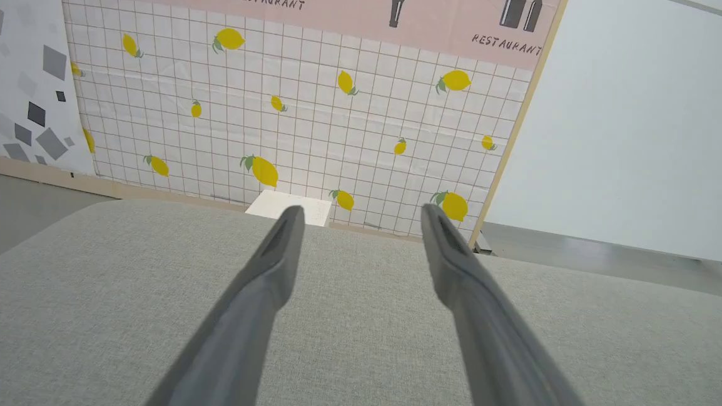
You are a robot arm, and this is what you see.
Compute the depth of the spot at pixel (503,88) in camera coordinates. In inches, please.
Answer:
About 31.0 in.
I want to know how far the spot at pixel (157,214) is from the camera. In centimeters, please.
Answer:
About 41.0 cm.
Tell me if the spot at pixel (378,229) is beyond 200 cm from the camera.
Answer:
No.
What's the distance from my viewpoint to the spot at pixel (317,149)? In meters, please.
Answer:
About 0.882 m.
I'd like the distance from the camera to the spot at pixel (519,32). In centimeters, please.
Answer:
About 73.1 cm.
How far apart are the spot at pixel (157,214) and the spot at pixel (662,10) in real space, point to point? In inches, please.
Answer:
About 53.3 in.
